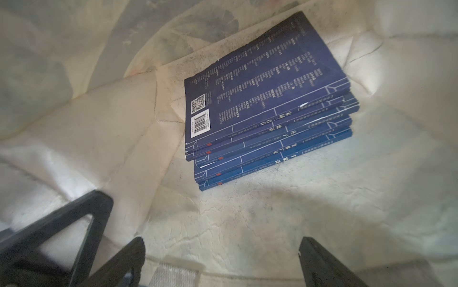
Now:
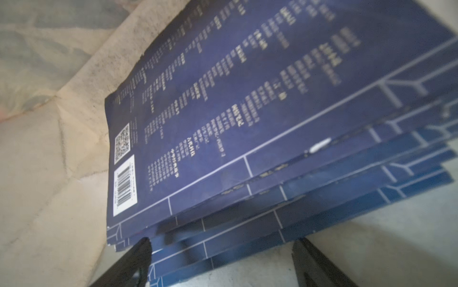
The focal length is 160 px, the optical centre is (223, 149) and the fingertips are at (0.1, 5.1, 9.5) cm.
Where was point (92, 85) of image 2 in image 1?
[181, 67]
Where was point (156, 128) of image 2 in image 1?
[225, 96]
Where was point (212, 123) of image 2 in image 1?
[260, 96]
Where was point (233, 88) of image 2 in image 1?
[272, 83]
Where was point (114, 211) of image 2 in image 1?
[191, 135]
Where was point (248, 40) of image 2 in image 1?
[281, 65]
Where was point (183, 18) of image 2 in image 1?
[247, 48]
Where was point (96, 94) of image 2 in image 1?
[180, 74]
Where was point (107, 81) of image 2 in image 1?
[191, 68]
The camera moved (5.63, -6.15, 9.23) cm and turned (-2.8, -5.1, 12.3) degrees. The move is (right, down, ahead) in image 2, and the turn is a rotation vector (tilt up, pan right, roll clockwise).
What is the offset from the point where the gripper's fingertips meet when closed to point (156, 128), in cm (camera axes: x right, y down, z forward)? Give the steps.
Same point in image 1: (225, 96)
Lens distortion: small
Without the rotation = (225, 96) rotated by (2.8, 5.1, -12.3) degrees = (227, 86)
Shift in x = 227 - 156 = 71 px
Pixels from centre = 227 - 223 = 4 px
Depth = (focal length * move right - pixels from centre * move ahead) / shift = (160 * 5.63 - 4 * 9.23) / 71 = (900.8 - 36.92) / 71 = 863.88 / 71 = 12.2 cm
Right of the camera = (x - centre x) * depth / focal length = (156 - 223) * 12.2 / 160 = -5.1 cm
Down from the camera = (y - centre y) * depth / focal length = (128 - 149) * 12.2 / 160 = -1.6 cm
From the fingertips = (right, down, depth) - fingertips = (-5.1, -1.6, 12.2) - (0.1, 5.1, 9.5) = (-5.2, -6.7, 2.7) cm
Between the fingers? no
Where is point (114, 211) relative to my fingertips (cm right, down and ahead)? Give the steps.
Same point in image 1: (191, 135)
Lens distortion: small
Without the rotation = (191, 135) rotated by (2.8, 5.1, -12.3) degrees = (202, 133)
Shift in x = 202 - 114 = 88 px
Pixels from centre = 202 - 223 = -21 px
Depth = (focal length * move right - pixels from centre * move ahead) / shift = (160 * 5.63 - (-21) * 9.23) / 88 = (900.8 - (-193.83)) / 88 = 1094.63 / 88 = 12.4 cm
Right of the camera ~ -8.4 cm
Down from the camera ~ 4.5 cm
From the fingertips = (right, down, depth) - fingertips = (-8.4, 4.5, 12.4) - (0.1, 5.1, 9.5) = (-8.5, -0.6, 2.9) cm
Between the fingers? no
